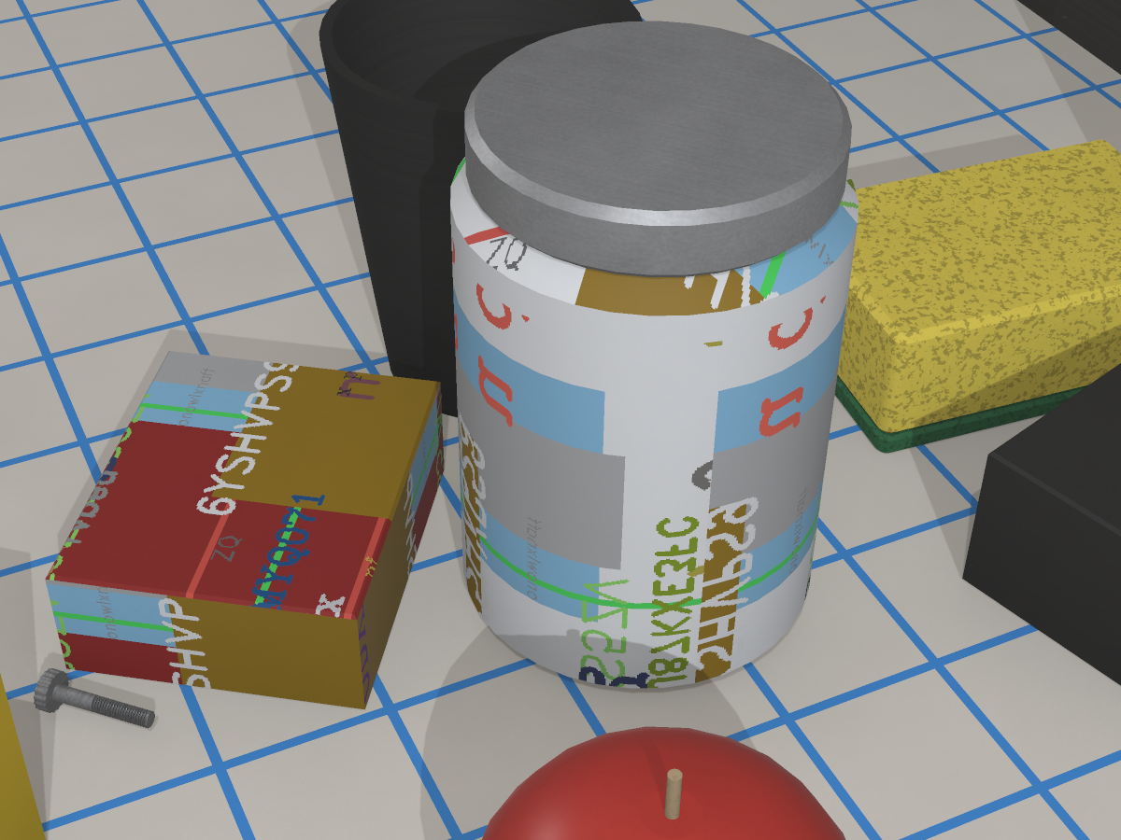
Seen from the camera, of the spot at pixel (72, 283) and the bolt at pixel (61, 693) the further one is the spot at pixel (72, 283).
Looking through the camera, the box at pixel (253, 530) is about 418 millimetres away.
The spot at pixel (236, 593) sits 403 millimetres from the camera.
